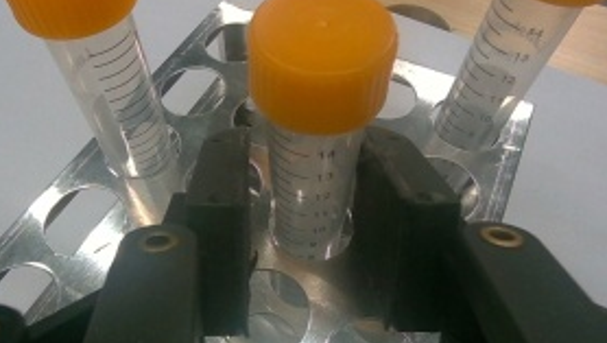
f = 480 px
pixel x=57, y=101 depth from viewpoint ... 0.222 m
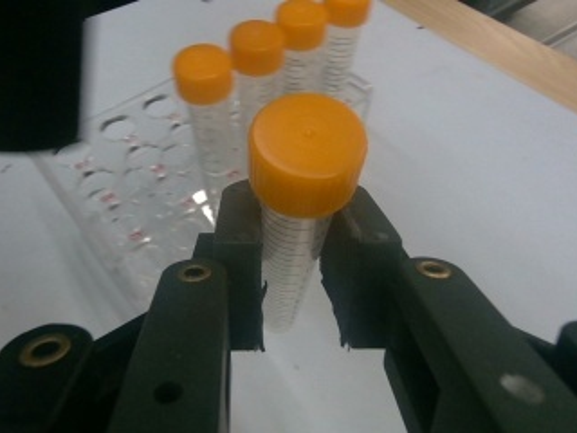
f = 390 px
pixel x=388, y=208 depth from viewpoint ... 0.251 m
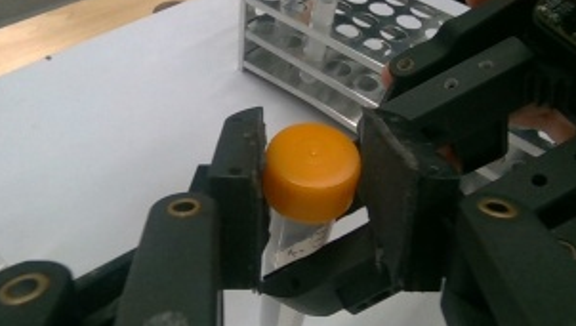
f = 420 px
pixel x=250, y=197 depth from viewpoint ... 0.076 m
